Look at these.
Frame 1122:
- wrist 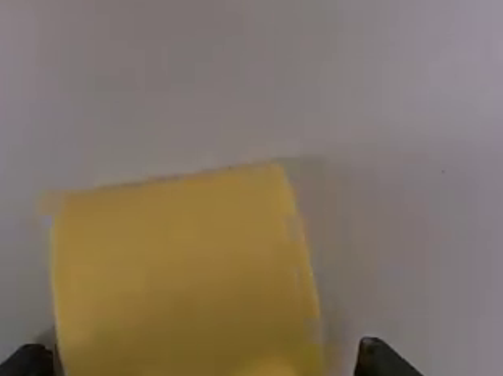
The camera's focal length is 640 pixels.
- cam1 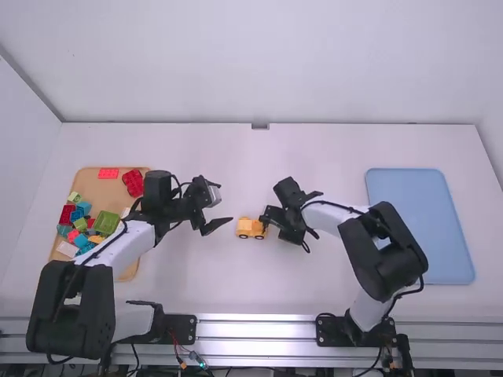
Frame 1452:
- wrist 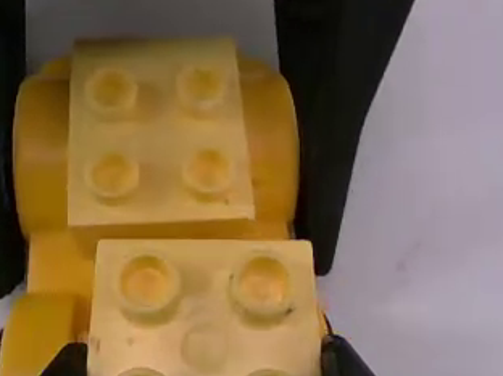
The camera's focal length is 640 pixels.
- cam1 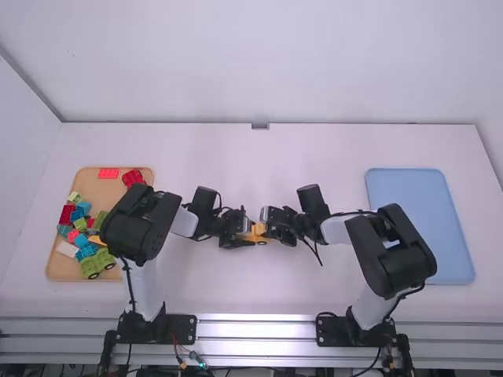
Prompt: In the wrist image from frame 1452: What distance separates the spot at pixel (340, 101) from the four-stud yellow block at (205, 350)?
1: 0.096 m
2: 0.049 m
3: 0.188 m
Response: 2

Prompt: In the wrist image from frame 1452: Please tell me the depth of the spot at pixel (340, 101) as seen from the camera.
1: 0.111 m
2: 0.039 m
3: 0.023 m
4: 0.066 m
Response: 1

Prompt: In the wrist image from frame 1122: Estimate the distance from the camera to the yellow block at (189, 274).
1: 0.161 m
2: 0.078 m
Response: 2

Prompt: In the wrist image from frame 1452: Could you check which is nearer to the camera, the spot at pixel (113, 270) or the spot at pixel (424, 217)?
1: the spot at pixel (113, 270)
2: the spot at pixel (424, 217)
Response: 1

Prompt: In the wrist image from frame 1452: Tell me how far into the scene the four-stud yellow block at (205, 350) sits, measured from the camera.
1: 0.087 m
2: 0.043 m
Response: 1

